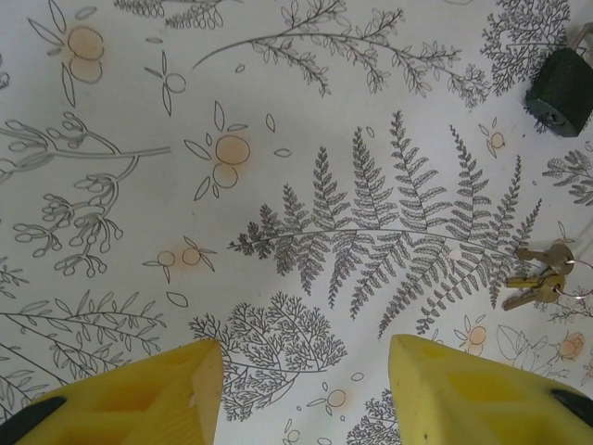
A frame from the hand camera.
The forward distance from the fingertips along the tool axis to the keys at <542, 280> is 9.3 cm.
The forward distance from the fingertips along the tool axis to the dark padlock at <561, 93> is 10.6 cm.
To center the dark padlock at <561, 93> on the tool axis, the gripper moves 11.9 cm right and 5.4 cm up.
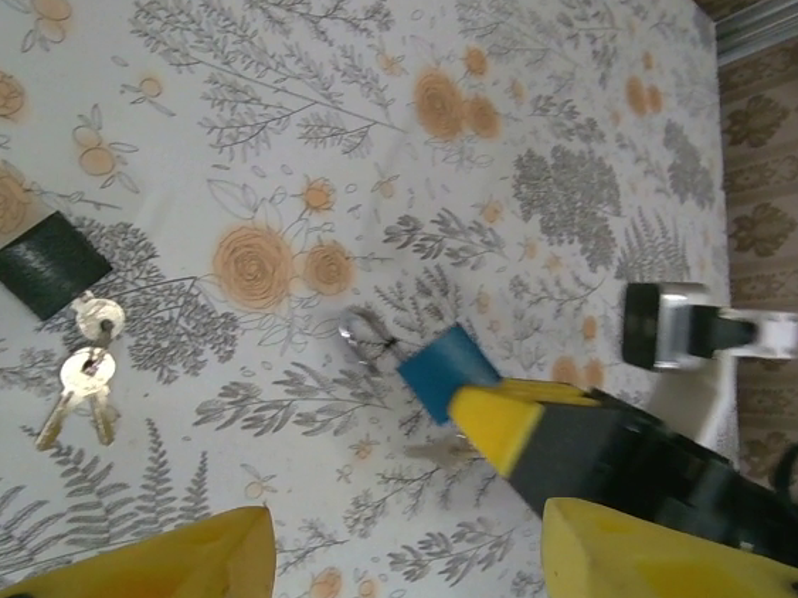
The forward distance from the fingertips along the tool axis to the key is 11.5 cm.
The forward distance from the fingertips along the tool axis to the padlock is 14.8 cm.
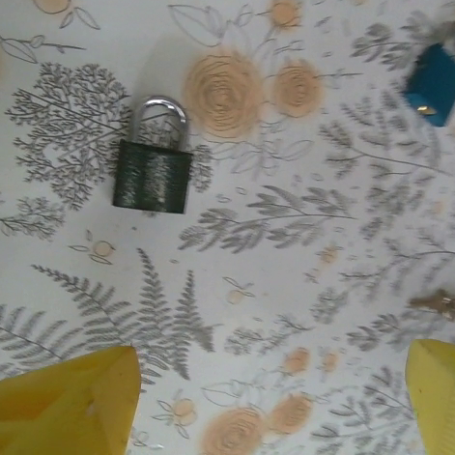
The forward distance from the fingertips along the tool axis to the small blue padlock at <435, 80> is 17.4 cm.
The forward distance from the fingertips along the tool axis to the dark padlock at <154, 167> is 8.7 cm.
